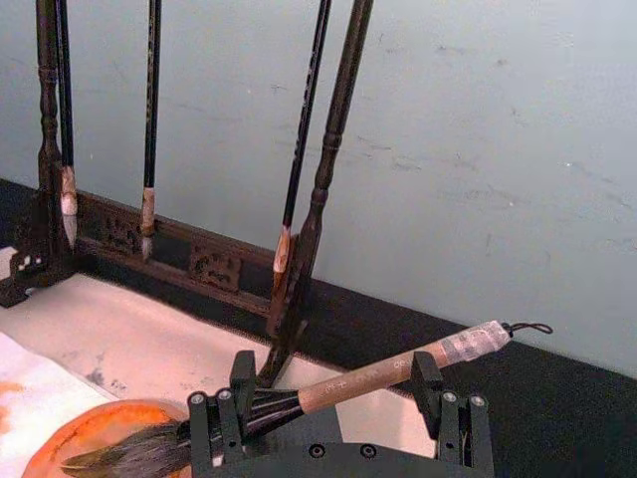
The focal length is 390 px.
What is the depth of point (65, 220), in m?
0.35
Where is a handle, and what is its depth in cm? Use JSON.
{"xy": [465, 346], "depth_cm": 20.1}
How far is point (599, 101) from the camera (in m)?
0.36
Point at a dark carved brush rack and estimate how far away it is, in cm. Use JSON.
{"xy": [217, 266], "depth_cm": 33.7}
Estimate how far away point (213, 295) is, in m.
0.34
